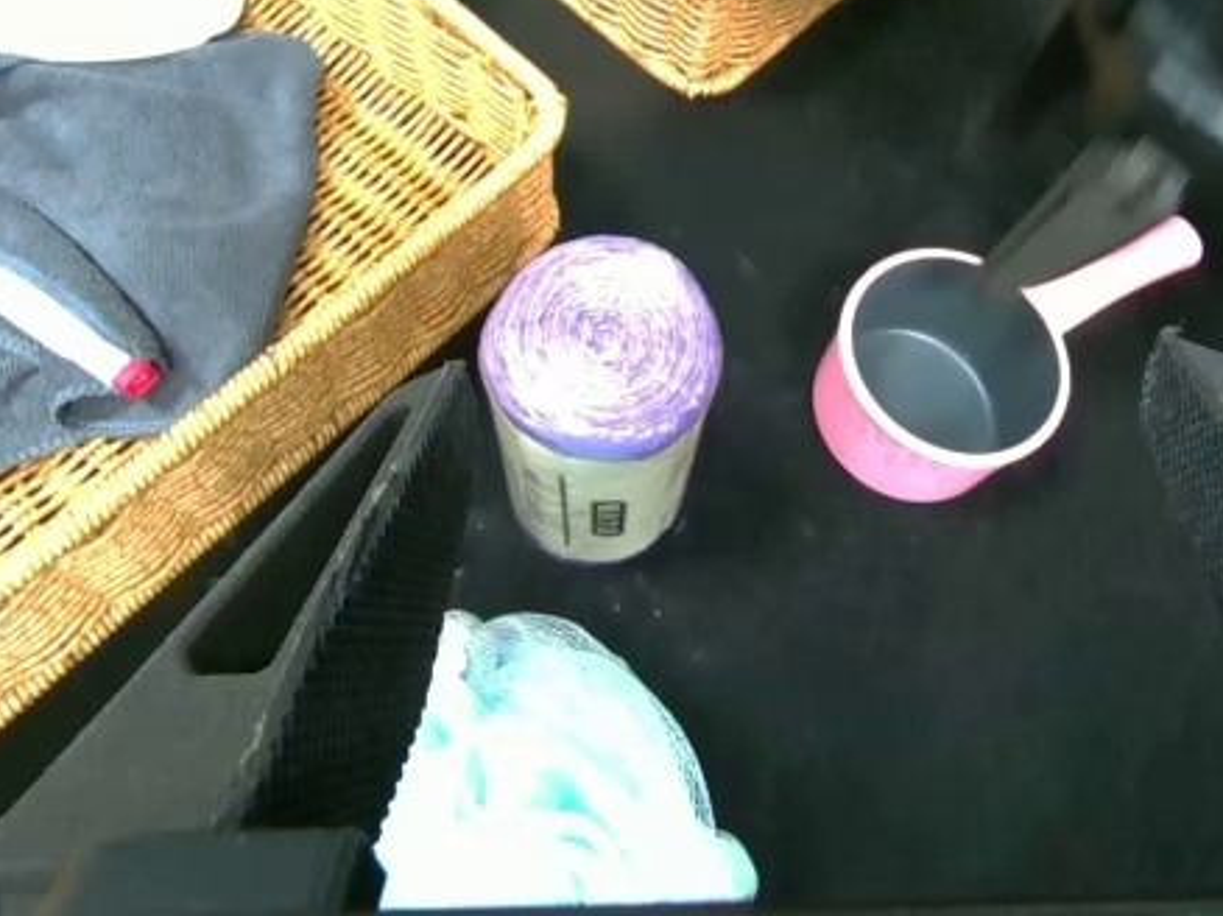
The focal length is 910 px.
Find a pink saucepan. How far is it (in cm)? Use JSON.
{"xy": [942, 375], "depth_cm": 37.2}
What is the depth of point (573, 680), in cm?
23.6
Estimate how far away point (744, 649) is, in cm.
31.8
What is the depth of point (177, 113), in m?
0.33
